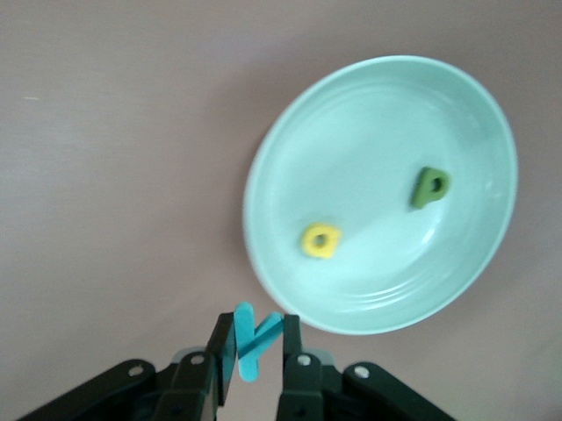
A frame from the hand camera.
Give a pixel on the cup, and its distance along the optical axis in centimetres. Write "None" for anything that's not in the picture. None
Distance from the point at (x=537, y=374) to the point at (x=543, y=293)? Approx. 9.9 cm
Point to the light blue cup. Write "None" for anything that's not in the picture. None
